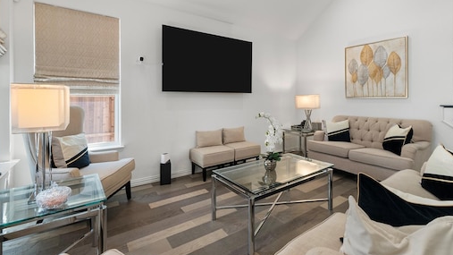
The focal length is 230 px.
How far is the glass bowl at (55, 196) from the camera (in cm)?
142.7
